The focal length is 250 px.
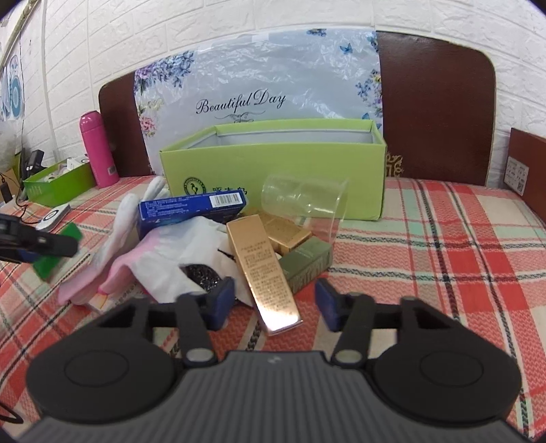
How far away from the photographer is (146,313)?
0.246 feet

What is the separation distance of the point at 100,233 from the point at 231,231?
273 mm

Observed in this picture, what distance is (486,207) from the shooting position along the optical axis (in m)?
0.26

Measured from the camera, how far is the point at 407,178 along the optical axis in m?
0.38

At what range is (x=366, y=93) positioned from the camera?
0.34 meters

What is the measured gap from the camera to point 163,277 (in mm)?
152

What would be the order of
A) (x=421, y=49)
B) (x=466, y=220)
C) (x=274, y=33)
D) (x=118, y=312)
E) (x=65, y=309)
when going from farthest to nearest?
(x=274, y=33) > (x=421, y=49) > (x=466, y=220) > (x=65, y=309) > (x=118, y=312)

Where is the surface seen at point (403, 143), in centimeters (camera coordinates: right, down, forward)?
(20.8, -12.7, 35.9)

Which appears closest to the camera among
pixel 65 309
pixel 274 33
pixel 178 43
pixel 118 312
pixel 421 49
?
pixel 118 312

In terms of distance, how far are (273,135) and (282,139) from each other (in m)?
0.02

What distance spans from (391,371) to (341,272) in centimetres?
17.2

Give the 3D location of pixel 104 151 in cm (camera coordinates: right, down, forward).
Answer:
(-41.6, -17.2, 50.4)

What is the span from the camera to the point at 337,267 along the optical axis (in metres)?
0.22

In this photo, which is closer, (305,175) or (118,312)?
(118,312)

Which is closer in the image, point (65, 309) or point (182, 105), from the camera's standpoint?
point (65, 309)

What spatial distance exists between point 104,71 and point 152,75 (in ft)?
0.69

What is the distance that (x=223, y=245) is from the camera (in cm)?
19.4

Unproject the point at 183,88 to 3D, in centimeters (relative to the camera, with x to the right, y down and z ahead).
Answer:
(-17.3, -25.4, 41.4)

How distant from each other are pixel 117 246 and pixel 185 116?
33.8 centimetres

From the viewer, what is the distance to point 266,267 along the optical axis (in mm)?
161

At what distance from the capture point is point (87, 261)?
260mm

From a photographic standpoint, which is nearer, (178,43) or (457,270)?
(457,270)

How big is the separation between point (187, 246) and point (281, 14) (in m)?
0.40
